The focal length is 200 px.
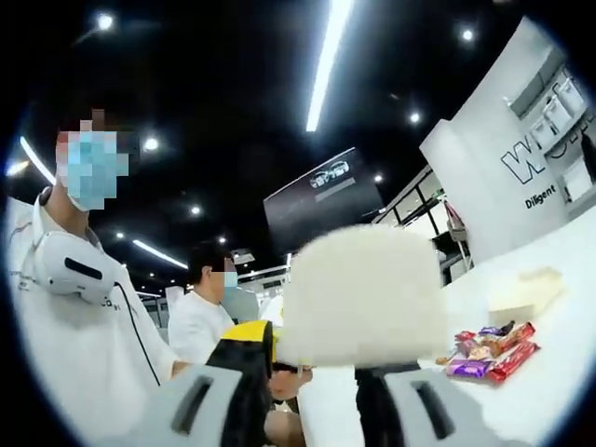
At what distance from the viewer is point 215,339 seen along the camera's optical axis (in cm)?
56.2

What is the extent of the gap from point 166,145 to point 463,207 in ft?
13.46

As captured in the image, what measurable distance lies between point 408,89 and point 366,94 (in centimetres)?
67.0

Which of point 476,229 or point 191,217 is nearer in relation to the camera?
point 476,229

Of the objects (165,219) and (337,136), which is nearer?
(337,136)

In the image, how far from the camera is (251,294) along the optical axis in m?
5.66

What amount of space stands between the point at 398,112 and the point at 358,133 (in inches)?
28.95

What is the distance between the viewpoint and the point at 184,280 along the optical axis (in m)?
5.12

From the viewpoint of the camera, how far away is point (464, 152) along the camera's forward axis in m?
1.84

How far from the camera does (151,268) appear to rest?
165.36 inches

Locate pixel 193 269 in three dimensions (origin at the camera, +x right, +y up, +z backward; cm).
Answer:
(-50.4, -15.4, -73.3)

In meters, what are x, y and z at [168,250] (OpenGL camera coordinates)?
(-3.643, -0.436, -4.083)

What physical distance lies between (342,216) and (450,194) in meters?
2.38

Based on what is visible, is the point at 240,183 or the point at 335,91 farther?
the point at 240,183

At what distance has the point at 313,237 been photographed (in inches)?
36.41

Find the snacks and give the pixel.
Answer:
(489, 343)

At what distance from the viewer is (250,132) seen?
2.20m

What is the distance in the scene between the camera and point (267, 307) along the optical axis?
10.12 inches
